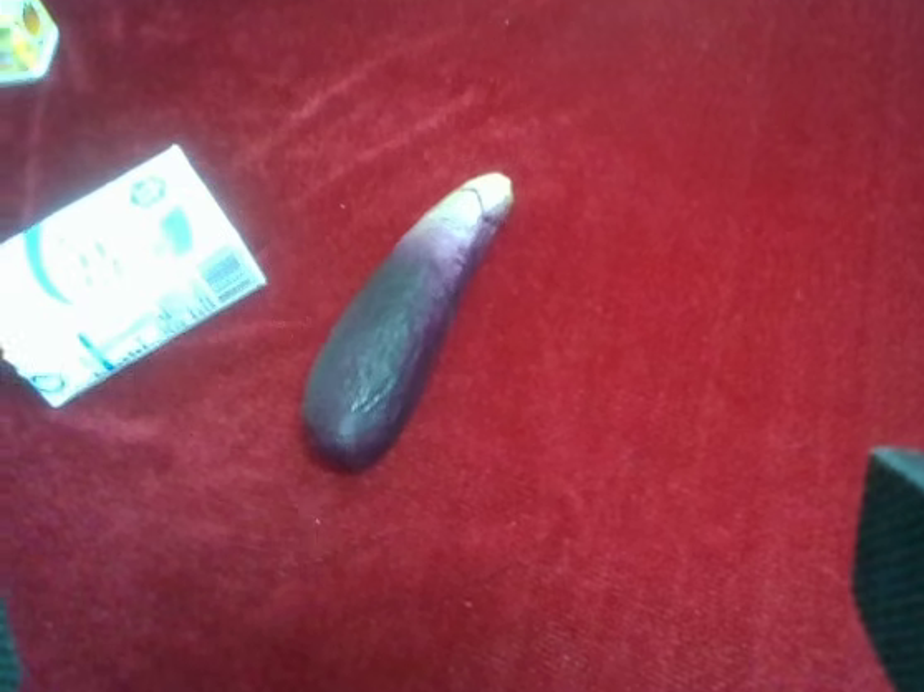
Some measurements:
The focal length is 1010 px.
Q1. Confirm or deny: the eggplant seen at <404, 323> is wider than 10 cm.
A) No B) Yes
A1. A) No

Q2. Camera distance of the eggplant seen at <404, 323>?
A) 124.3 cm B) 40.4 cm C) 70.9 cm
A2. B) 40.4 cm

